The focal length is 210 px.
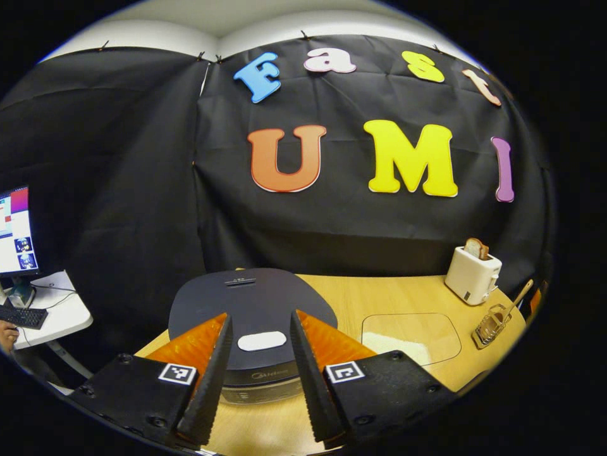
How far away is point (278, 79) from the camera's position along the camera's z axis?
0.634m

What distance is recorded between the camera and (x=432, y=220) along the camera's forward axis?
1.938ft

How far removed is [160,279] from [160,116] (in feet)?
2.795

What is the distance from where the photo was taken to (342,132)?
623 mm

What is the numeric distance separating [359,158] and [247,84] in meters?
0.647

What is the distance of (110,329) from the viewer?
46.6cm

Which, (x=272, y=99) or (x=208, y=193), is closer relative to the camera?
(x=272, y=99)

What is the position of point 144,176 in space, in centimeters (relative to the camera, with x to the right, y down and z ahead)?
(-63.0, -24.7, 59.8)

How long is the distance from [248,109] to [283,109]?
0.169 metres

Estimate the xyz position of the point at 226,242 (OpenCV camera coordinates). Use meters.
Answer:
(-0.333, 0.074, 0.817)

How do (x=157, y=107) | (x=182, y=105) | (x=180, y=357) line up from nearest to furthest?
(x=180, y=357) → (x=157, y=107) → (x=182, y=105)

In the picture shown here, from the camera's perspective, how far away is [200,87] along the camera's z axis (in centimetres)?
70.0

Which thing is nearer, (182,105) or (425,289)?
(425,289)

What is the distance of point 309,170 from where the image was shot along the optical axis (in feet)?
2.242

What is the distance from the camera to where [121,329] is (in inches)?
20.13

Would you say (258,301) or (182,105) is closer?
(258,301)

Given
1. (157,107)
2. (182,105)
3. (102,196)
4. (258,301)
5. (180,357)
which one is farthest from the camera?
(182,105)

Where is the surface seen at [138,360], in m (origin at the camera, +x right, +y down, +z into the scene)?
(-0.069, 0.069, 0.046)

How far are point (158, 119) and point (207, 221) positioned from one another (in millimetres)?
599

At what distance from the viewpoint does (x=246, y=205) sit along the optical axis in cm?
74.3

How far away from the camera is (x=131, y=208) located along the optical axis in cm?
57.4

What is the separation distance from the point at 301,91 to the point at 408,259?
0.828 meters

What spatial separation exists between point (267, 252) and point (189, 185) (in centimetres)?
49.7
